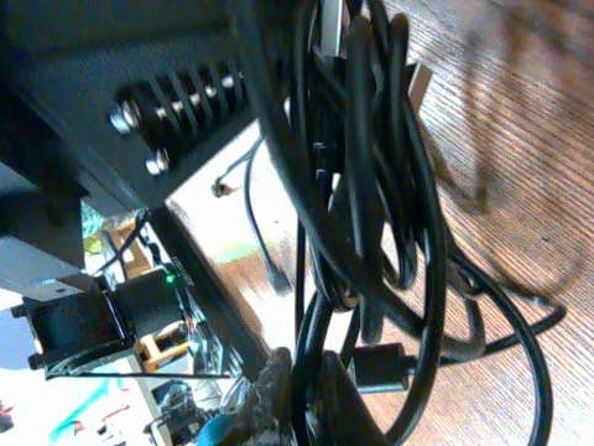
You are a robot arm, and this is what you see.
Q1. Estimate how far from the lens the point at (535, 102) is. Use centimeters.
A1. 12.1

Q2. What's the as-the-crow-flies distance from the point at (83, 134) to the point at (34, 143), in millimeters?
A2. 10

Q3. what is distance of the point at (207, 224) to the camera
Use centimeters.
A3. 39.8

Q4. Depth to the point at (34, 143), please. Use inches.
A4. 3.3

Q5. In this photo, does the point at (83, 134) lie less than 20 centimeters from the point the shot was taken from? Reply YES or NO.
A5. YES.

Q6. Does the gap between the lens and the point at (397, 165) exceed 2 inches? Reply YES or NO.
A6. YES.

